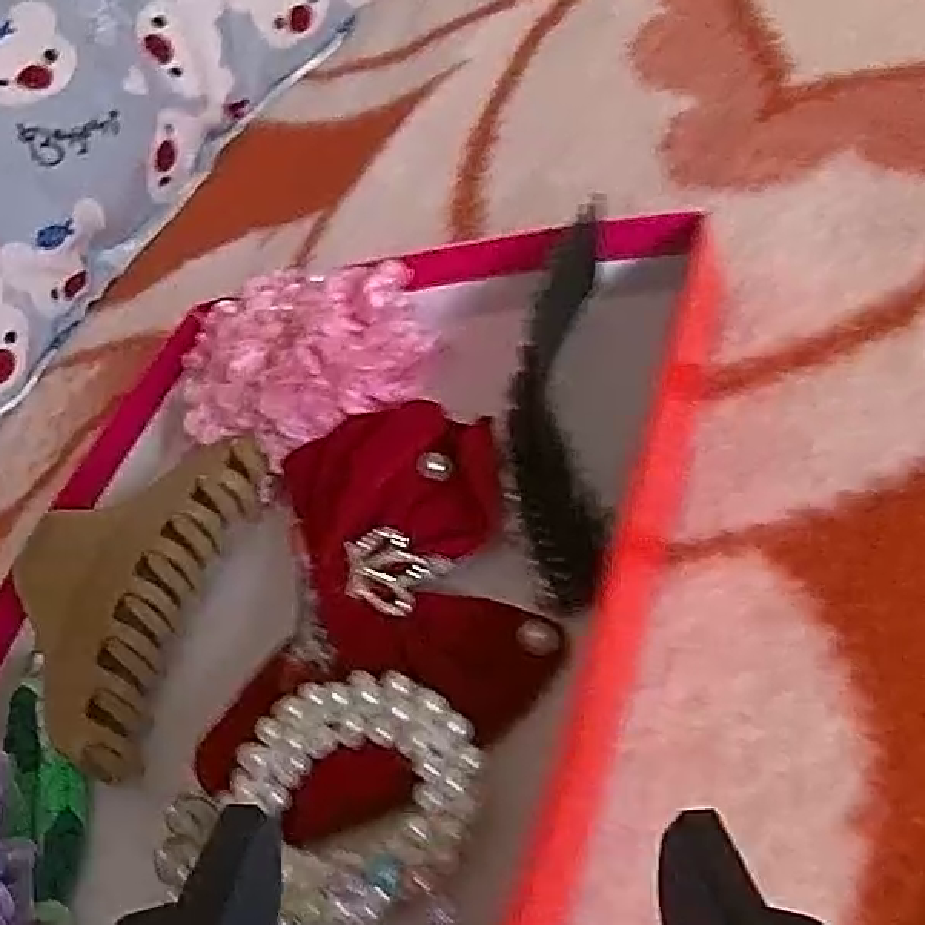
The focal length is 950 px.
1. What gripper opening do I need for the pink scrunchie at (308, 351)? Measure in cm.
8.1
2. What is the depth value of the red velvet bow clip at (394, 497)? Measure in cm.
25.1
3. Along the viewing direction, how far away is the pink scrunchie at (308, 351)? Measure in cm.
28.3
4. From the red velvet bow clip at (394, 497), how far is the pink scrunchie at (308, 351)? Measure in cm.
6.5
